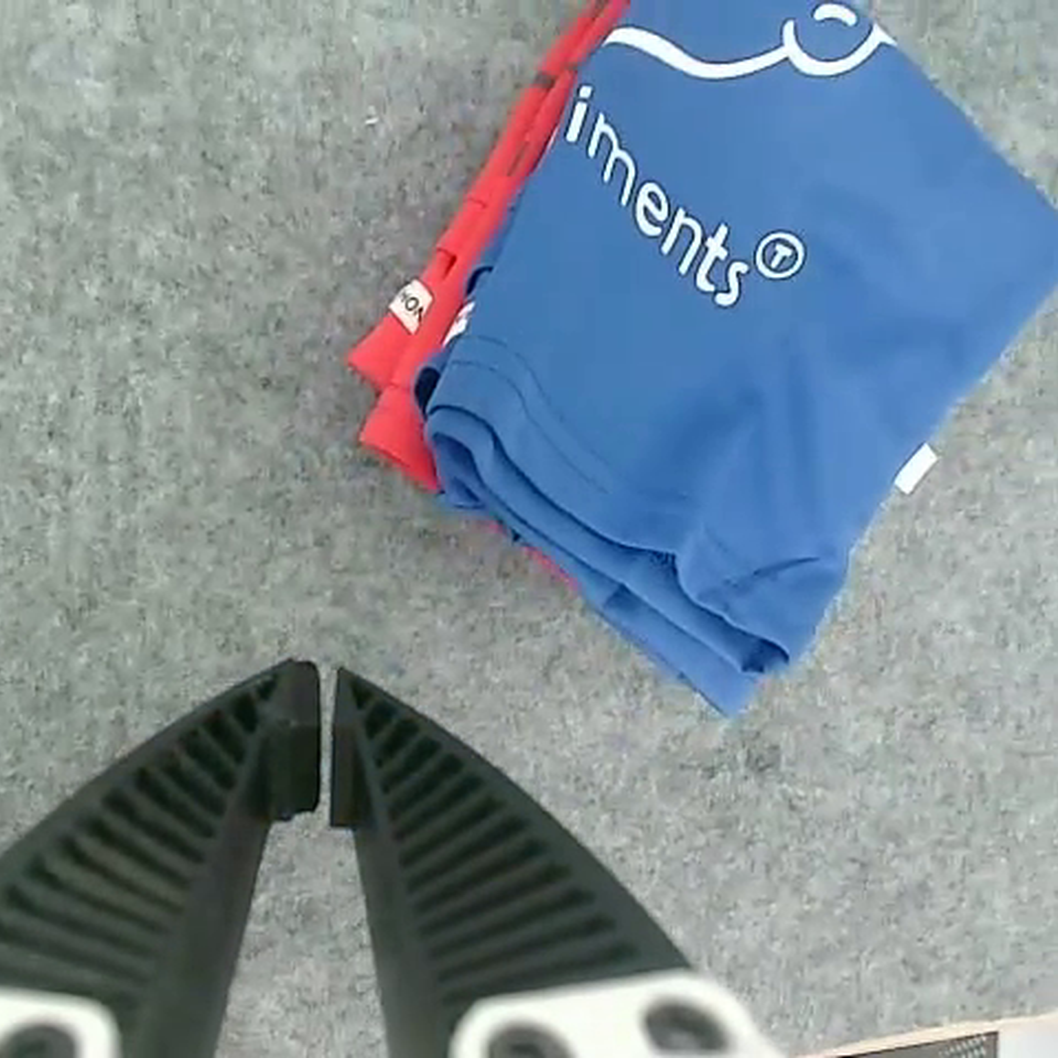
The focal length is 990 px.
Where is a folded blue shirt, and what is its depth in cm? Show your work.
Position in the image: (719, 309)
Opposite edges: (537, 551), (894, 42)
Size in pixels = √((894 − 537)² + (551 − 42)²) = 622 px
True size ≈ 16.4 cm
Distance from the camera = focal length × true size / size in pixels = 990 × 16.4 / 622 = 26.1 cm
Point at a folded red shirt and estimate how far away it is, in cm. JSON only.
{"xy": [433, 331], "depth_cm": 24.8}
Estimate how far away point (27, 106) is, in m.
0.246
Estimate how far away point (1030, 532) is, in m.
0.339
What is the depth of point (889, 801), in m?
0.336
